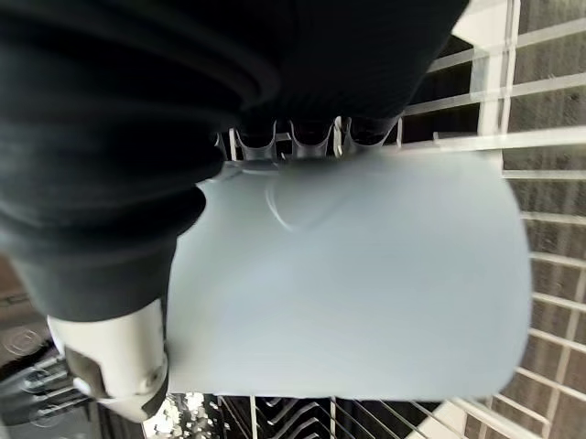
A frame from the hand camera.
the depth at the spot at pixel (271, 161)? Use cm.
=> 11 cm
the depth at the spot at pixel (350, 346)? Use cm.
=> 10 cm
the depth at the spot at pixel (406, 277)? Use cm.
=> 10 cm
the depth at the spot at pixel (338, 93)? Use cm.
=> 7 cm
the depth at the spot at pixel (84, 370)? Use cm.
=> 7 cm
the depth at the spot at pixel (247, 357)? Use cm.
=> 10 cm
